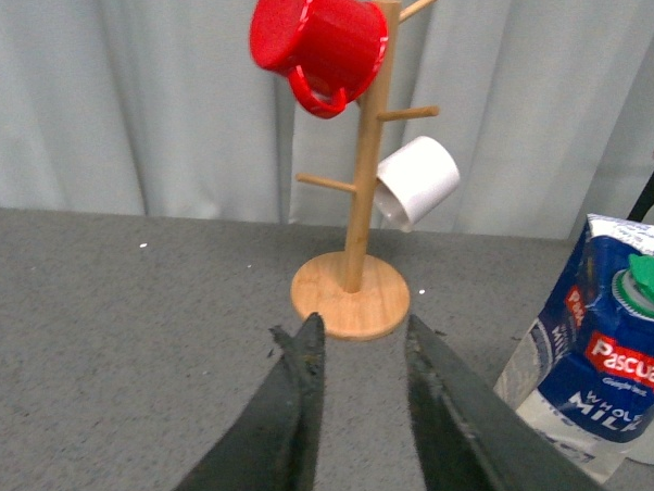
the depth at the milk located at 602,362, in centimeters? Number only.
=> 22
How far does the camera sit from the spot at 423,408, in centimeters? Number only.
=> 8
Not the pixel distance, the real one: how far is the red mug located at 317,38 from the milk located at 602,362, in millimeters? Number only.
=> 243
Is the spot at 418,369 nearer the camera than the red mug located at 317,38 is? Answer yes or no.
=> yes
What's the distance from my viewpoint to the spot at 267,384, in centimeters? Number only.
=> 7
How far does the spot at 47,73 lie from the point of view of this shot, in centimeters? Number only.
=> 48
